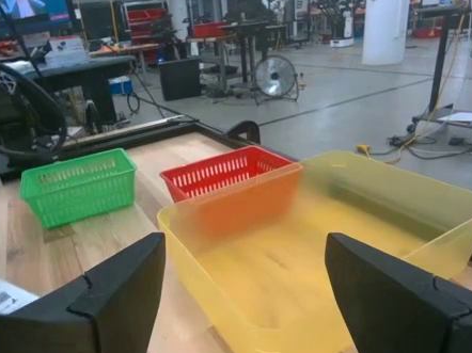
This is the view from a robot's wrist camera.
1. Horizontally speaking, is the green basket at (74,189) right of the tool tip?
No
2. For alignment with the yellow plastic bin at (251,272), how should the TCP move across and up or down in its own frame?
0.027 metres to the right; 0.147 metres down
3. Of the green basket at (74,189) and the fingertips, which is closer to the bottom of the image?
The fingertips
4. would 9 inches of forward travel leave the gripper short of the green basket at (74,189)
Yes
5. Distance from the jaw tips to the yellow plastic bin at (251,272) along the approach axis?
0.198 metres
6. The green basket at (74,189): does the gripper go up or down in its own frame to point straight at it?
Down
